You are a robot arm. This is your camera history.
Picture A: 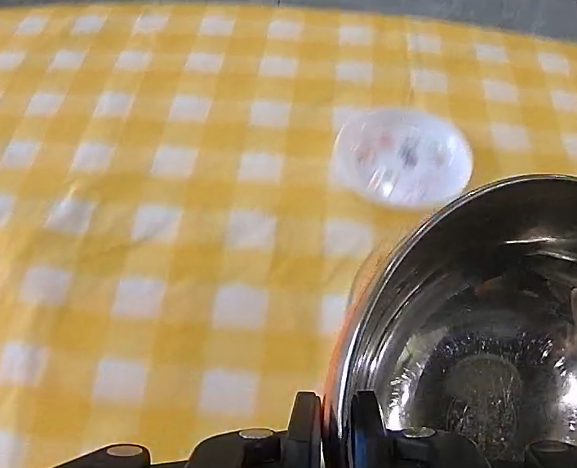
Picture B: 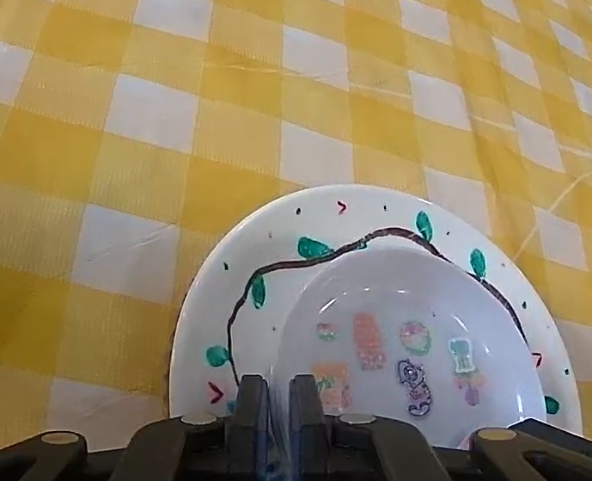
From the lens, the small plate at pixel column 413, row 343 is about nineteen centimetres away.
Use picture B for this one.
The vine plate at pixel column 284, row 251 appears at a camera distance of nineteen centimetres.
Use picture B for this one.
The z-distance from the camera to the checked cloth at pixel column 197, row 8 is twenty-five centimetres.
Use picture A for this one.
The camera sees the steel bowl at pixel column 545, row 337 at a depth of eighteen centimetres.
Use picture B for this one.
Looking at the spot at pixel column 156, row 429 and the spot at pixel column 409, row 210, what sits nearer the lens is the spot at pixel column 156, row 429.
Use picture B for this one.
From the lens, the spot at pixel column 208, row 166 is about twenty-two centimetres away.
